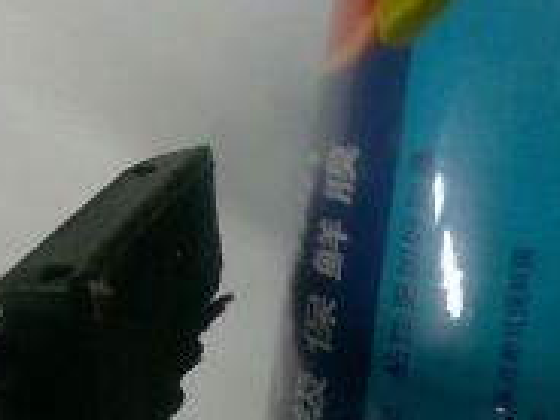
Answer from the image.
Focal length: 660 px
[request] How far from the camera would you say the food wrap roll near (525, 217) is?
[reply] Around 6cm
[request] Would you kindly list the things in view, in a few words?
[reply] Black gripper finger, blue printed package, pale surface
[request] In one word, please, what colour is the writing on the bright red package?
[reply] Blue (the package isn't red)
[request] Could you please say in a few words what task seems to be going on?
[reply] Approaching a packaged item, perhaps to grasp it
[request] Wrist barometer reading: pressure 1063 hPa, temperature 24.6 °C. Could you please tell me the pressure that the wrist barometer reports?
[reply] The wrist barometer reports a pressure of 1063 hPa.
